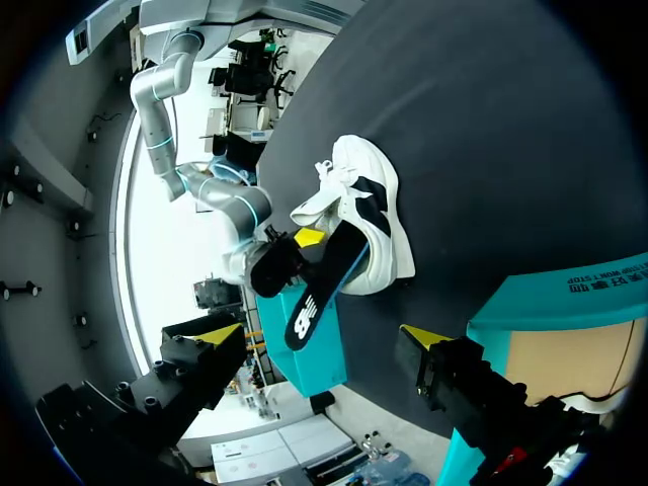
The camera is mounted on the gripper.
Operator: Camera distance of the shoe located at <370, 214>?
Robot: Around 30.8 cm.
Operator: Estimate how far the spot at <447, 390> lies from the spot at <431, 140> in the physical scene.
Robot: Around 31.3 cm.
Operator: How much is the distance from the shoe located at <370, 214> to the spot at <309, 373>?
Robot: Around 41.4 cm.
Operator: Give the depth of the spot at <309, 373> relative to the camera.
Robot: Around 47.4 cm.
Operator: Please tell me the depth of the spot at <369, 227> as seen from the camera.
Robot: Around 29.7 cm.
